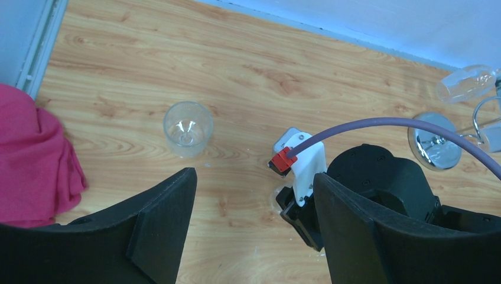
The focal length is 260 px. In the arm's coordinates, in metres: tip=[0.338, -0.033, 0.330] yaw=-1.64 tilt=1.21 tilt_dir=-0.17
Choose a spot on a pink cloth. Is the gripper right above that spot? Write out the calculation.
Pink cloth: at (36, 160)
Where the gripper would land: (206, 210)
Gap right in the image ≈ -0.245 m
Gap up in the image ≈ 0.055 m
Image right, in the arm's axes = (cos(yaw), sin(yaw)) = (cos(-1.64), sin(-1.64)) = (-0.069, -0.998)
Image up, in the arm's axes = (-sin(yaw), cos(yaw)) = (0.998, -0.069)
Move = gap right · image right + gap up · image up = -0.245 · (-0.069, -0.998) + 0.055 · (0.998, -0.069) = (0.072, 0.241) m
New position = tip + move = (0.338, -0.033) + (0.072, 0.241) = (0.410, 0.208) m
Distance to move = √(0.072² + 0.241²) = 0.252 m
Lined up (within 0.02 m)? 0.252 ≥ 0.02, so no
